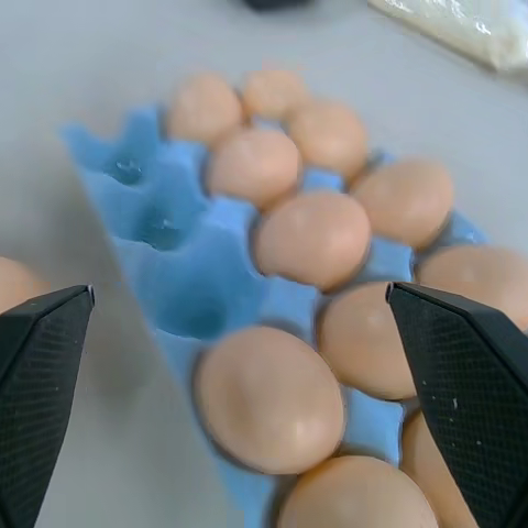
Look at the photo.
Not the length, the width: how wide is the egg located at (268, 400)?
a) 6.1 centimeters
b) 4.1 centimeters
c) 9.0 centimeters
b
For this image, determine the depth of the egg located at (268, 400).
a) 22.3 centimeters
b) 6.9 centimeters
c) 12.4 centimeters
c
